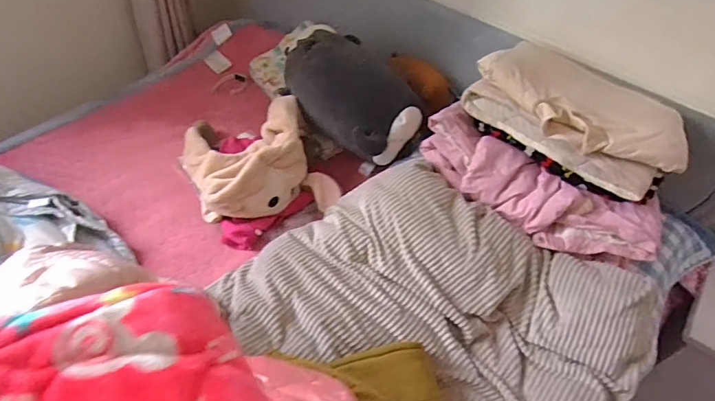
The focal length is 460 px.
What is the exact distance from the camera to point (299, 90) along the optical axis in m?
1.12

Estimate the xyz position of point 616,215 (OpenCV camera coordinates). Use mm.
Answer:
(513, 29, 922)

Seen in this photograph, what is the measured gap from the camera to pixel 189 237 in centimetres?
105.3

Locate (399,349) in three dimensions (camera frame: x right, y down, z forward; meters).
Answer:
(0.074, 0.263, 0.816)

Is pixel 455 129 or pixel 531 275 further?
pixel 455 129

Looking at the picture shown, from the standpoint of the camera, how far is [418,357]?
0.80 metres

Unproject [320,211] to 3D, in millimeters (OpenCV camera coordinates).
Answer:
(-89, 27, 1089)

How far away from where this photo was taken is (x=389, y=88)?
1072 millimetres

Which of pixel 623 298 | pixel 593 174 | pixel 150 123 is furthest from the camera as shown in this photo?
pixel 150 123

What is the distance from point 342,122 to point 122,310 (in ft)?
2.56

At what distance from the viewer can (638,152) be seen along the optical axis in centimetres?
86.3

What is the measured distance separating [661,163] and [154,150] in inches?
46.05

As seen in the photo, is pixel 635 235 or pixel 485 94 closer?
pixel 635 235

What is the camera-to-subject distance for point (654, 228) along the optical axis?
2.923 feet

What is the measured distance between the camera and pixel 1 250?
859 millimetres

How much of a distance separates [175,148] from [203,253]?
37.4 cm

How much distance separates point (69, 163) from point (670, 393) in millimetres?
1549

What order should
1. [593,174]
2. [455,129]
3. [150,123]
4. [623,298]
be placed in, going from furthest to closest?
[150,123], [455,129], [593,174], [623,298]

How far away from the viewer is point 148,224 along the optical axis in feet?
3.49

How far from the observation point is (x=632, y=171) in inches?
34.92

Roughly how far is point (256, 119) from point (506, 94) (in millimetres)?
679

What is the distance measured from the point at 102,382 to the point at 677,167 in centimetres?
95.2

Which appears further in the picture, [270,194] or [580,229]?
[270,194]
